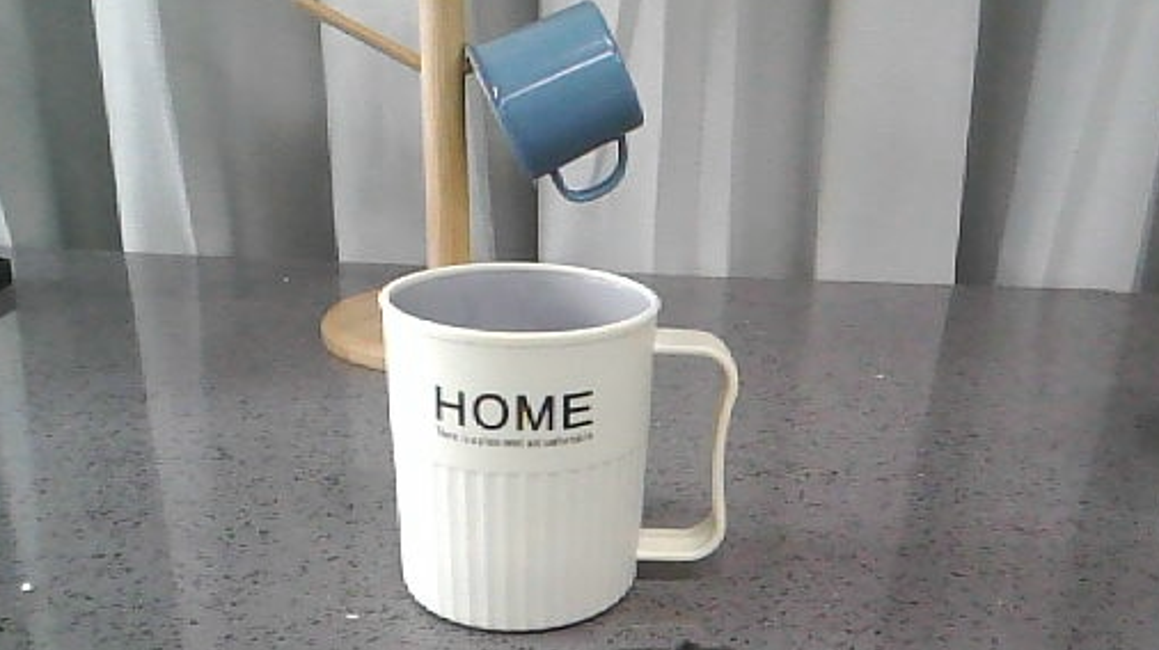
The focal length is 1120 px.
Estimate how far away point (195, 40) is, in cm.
68.5
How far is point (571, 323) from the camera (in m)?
0.37
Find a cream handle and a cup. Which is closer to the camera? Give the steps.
Cream handle: pixel (663, 543), depth ≈ 36.9 cm
Cup: pixel (516, 360), depth ≈ 30.2 cm
Depths: 30.2 < 36.9
Answer: cup
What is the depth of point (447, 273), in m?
0.36
